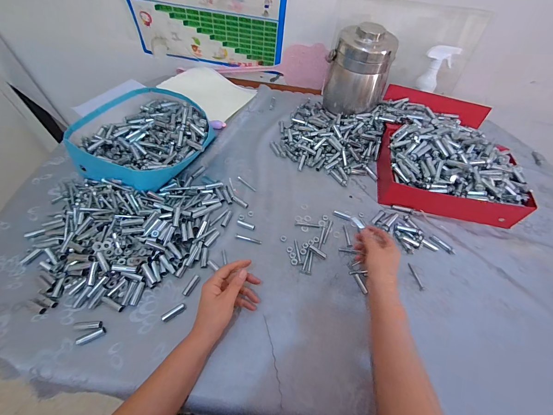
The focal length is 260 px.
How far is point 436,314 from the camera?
0.47 m

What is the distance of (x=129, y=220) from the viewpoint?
0.50 m

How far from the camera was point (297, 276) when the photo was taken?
0.49m

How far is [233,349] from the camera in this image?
41.7 centimetres

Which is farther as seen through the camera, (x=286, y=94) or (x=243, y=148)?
(x=286, y=94)

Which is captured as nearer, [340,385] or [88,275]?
[340,385]

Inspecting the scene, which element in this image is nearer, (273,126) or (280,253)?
(280,253)

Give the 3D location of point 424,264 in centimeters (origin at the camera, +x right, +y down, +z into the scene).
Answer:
(30.0, 11.6, 52.5)

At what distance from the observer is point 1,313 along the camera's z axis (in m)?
0.42

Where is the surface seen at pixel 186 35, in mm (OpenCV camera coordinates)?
(-282, -537, 810)

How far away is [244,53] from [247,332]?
0.82 metres

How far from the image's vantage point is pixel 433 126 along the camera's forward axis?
0.62 m

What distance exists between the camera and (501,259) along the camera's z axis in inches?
21.45

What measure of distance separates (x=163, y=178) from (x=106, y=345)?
322 millimetres

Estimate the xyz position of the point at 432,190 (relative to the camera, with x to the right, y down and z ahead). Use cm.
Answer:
(32.6, -3.6, 54.2)

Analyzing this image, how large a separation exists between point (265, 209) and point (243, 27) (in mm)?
590

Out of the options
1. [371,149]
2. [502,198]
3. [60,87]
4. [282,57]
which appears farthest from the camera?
[60,87]

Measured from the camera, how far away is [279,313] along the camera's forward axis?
455mm

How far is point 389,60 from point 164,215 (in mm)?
647

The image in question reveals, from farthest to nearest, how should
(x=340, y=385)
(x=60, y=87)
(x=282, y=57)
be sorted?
1. (x=60, y=87)
2. (x=282, y=57)
3. (x=340, y=385)

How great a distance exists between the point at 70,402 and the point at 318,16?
5.198 feet

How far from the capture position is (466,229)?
1.911 feet

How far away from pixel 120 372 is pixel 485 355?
1.938ft
